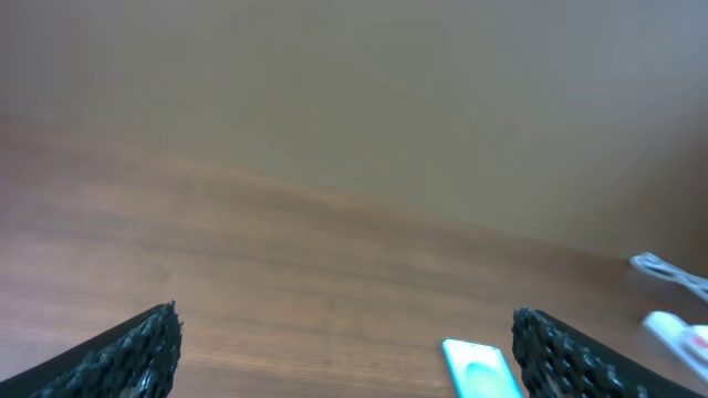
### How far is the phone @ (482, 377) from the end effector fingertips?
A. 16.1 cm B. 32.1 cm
B

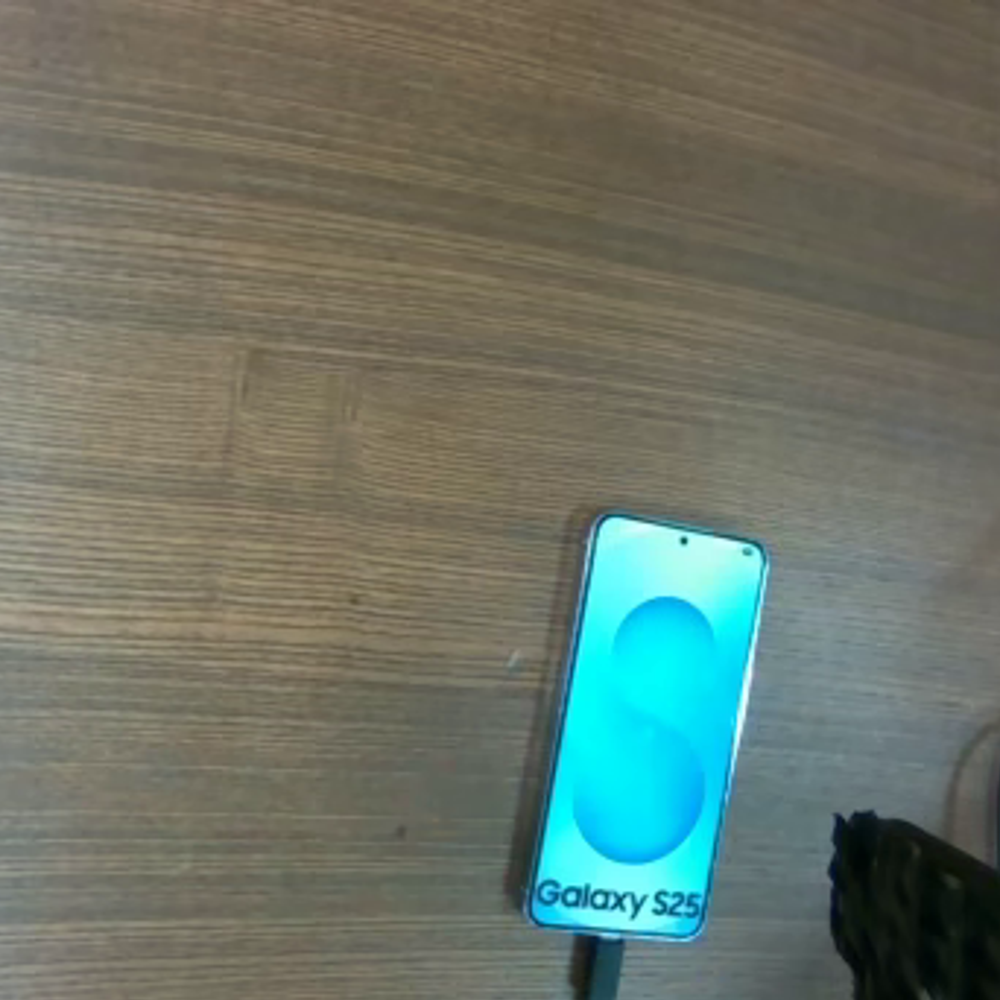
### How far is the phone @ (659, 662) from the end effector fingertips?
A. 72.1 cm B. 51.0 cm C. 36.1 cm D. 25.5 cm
D

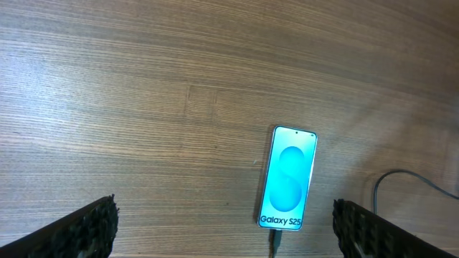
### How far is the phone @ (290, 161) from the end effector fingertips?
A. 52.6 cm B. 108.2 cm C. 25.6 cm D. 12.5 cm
C

